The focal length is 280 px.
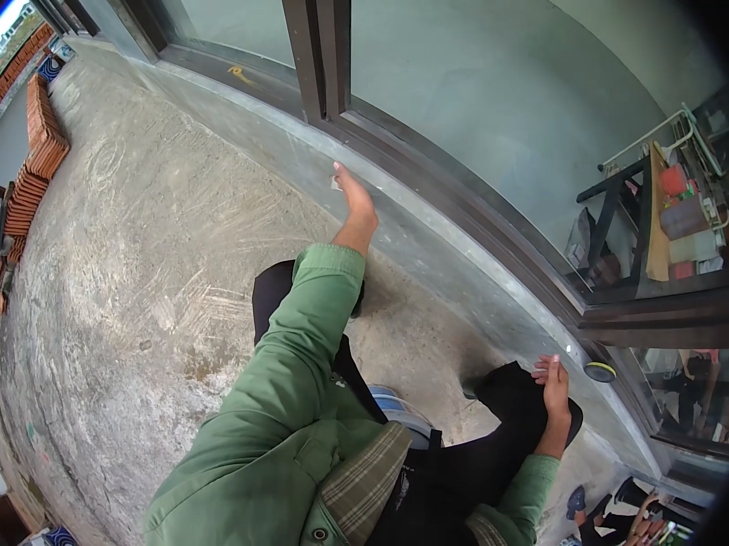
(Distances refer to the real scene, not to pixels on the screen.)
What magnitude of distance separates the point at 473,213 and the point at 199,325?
3.138 ft

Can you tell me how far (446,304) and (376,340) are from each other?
0.882 feet

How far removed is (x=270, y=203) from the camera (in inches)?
38.81

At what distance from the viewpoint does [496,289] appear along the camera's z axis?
549 millimetres

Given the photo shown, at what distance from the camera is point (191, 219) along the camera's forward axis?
948 millimetres

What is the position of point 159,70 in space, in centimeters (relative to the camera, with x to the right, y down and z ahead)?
(-67.7, -70.4, 57.2)

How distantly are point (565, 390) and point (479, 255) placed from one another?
1.131 feet

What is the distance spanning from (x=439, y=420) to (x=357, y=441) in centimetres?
79.0

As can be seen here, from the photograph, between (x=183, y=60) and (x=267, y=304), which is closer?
(x=267, y=304)

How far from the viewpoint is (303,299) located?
1.240 feet

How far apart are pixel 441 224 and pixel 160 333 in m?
1.045

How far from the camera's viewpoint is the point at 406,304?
96.4 centimetres

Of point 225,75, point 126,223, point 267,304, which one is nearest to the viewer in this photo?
point 267,304

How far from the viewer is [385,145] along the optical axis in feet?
1.571

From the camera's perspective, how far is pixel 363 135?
483 millimetres

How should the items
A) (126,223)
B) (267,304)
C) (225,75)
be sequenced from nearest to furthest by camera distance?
(267,304) < (225,75) < (126,223)

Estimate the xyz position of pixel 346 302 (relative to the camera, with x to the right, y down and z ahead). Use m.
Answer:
(-0.026, 0.044, 0.411)

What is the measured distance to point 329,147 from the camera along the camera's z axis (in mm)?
539

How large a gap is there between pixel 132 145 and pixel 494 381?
6.228 ft

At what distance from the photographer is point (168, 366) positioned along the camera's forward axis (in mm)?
848

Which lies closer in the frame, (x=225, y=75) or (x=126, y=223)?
(x=225, y=75)

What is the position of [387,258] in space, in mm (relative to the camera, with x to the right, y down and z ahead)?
(77, -51, 957)

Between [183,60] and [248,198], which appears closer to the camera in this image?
[183,60]
